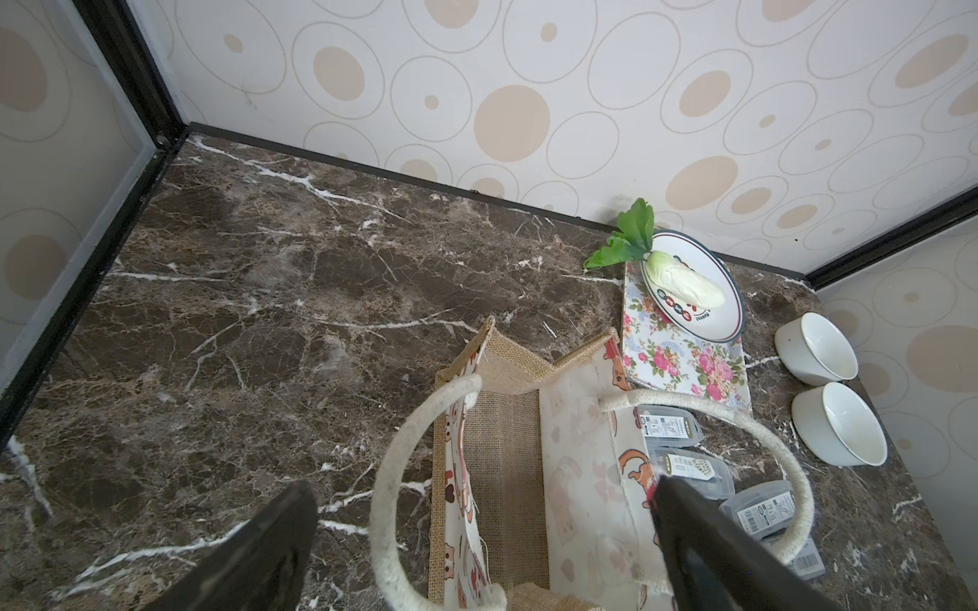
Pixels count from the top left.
### Should you shift left or right to be lined up with the canvas bag at x=509, y=466?
Right.

